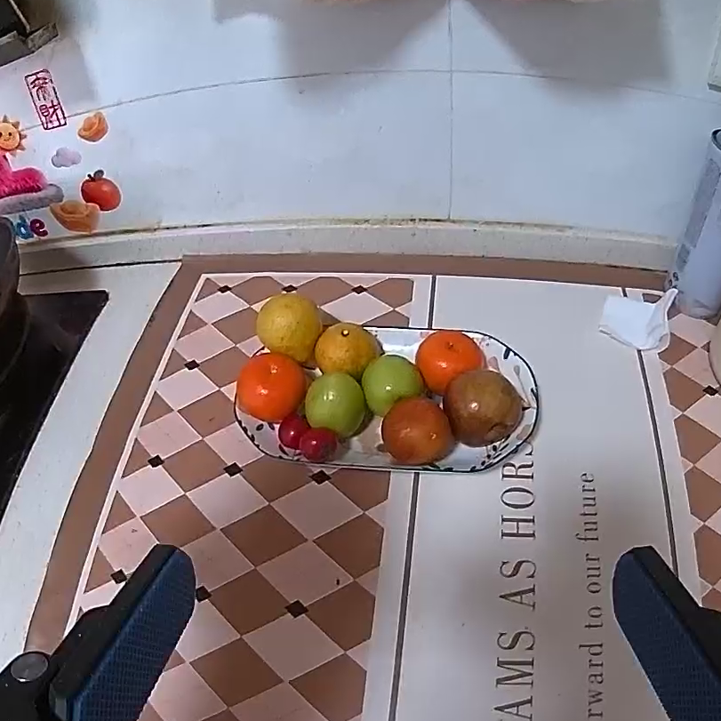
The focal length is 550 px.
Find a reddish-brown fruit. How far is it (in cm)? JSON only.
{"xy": [417, 431], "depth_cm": 41.6}
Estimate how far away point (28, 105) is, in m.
0.475
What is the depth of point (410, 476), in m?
0.464
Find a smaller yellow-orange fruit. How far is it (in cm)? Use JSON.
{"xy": [348, 351], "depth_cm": 47.8}
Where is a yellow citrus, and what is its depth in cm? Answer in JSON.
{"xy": [288, 326], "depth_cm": 47.8}
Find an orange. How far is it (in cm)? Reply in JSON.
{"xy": [273, 387], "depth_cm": 46.0}
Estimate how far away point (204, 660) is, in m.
0.372
